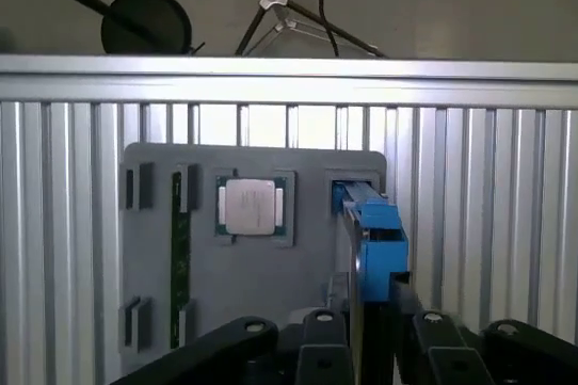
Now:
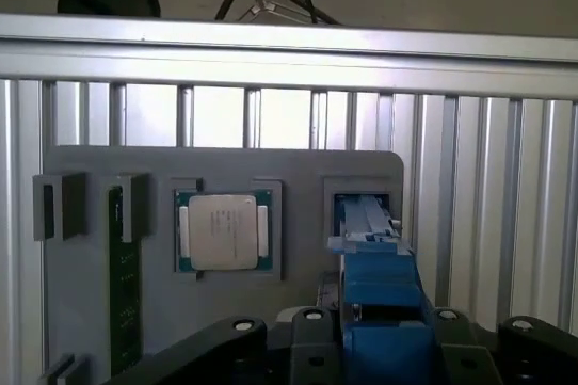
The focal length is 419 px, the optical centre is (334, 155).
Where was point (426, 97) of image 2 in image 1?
[422, 109]
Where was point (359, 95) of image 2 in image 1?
[371, 109]
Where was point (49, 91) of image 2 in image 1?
[143, 111]
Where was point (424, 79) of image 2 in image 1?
[420, 96]
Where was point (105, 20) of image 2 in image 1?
[183, 59]
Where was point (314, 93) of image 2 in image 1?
[337, 108]
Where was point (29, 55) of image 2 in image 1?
[130, 86]
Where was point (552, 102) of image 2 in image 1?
[520, 111]
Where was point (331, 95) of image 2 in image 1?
[350, 109]
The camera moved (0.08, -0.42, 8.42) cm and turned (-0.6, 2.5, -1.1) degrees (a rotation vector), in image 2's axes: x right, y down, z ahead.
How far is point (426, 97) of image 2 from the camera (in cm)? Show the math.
Same point in image 1: (422, 109)
Lens distortion: small
Without the rotation = (422, 109) rotated by (0.6, -2.5, 1.1) degrees = (404, 106)
Shift in x = 404 - 426 = -22 px
Pixels from centre = 404 - 334 = 70 px
Depth = (focal length × move right - pixels from centre × move ahead) / shift = (419 × 0.08 - 70 × 8.42) / (-22) = (33.52 - 589.4) / (-22) = -555.88 / (-22) = 25.3 cm
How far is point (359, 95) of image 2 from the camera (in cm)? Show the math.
Same point in image 1: (371, 109)
Lens distortion: small
Without the rotation = (371, 109) rotated by (0.6, -2.5, 1.1) degrees = (354, 105)
Shift in y = 105 - 95 = 10 px
Pixels from centre = 105 - 155 = -50 px
Depth = (focal length × move down - pixels from centre × move ahead) / shift = (419 × (-0.42) - (-50) × 8.42) / 10 = (-175.98 - (-421)) / 10 = 245.02 / 10 = 24.5 cm
